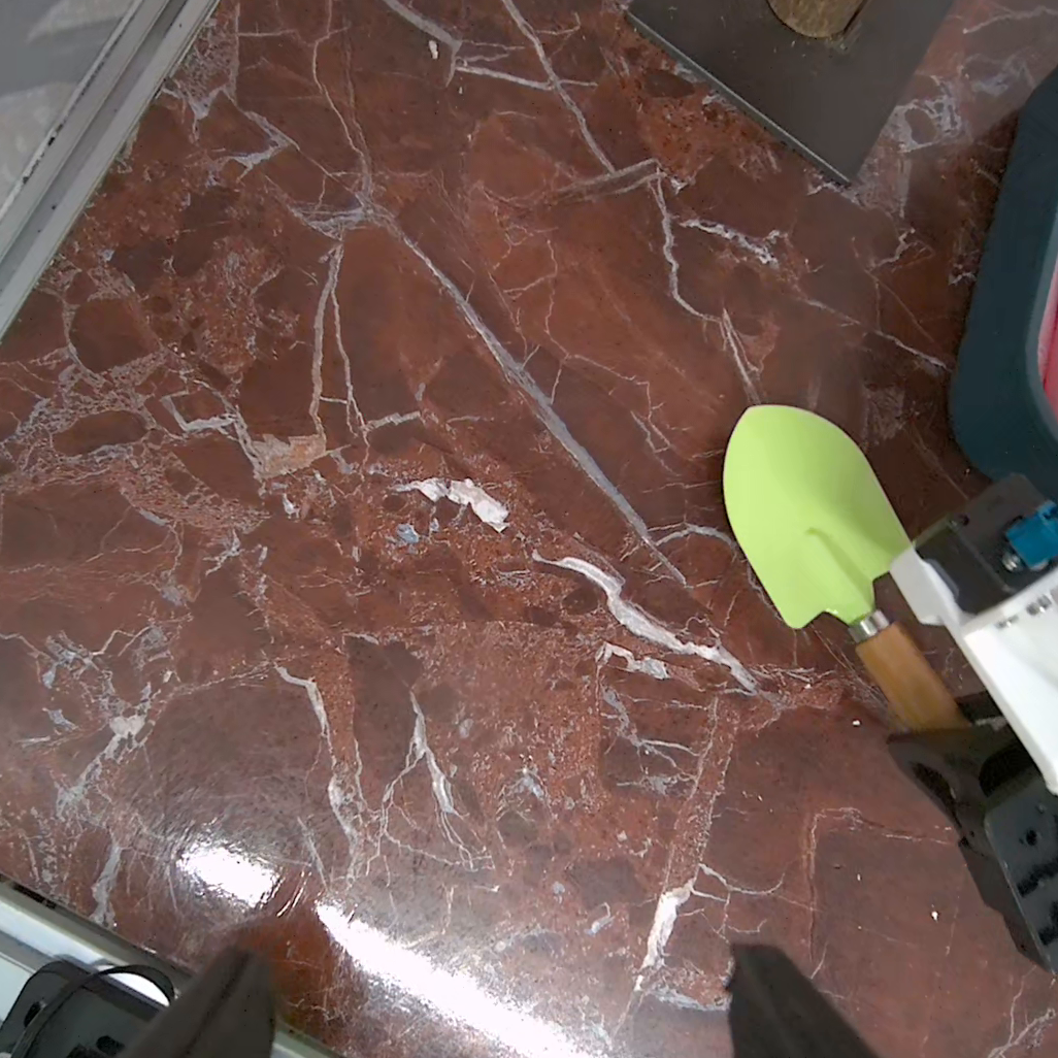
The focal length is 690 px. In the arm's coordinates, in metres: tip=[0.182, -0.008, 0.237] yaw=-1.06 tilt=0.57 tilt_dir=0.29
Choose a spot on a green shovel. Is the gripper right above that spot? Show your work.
Green shovel: pixel (820, 532)
Spot straight below the gripper: (426, 754)
Offset right in the image ≈ 0.188 m
Offset up in the image ≈ 0.099 m
Image right, in the arm's axes = (cos(yaw), sin(yaw)) = (cos(-1.06), sin(-1.06)) = (0.489, -0.872)
Image up, in the arm's axes = (-sin(yaw), cos(yaw)) = (0.872, 0.489)
Move = offset right * image right + offset up * image up = 0.188 * (0.489, -0.872) + 0.099 * (0.872, 0.489) = (0.178, -0.116) m
New position = tip + move = (0.182, -0.008) + (0.178, -0.116) = (0.360, -0.124) m
Distance to move = sqrt(0.178^2 + (-0.116)^2) = 0.212 m
Lined up (within 0.02 m)? 0.212 >= 0.02, so no
